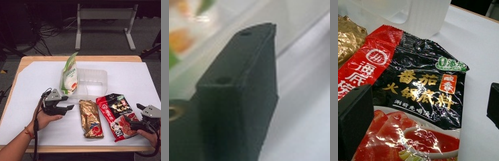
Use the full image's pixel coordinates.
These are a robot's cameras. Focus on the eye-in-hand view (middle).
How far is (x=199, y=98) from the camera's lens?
0.081 meters

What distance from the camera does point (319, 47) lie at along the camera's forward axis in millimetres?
190

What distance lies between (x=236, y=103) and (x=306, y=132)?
0.092m

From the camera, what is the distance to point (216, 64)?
0.294 ft

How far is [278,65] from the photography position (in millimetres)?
187

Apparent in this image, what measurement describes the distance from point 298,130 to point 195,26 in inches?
2.52

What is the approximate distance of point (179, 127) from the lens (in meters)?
0.075

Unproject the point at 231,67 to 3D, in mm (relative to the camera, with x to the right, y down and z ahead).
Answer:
(-4, -3, 86)

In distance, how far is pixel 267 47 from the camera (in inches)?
3.93

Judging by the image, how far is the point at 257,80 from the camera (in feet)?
0.295

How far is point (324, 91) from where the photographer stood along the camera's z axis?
0.570ft

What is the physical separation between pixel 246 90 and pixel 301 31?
11.5 centimetres

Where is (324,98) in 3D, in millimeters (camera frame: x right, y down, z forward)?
(37, 9, 171)

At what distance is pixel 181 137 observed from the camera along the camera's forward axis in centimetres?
7.2

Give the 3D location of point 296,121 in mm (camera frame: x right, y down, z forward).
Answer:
(22, 19, 167)
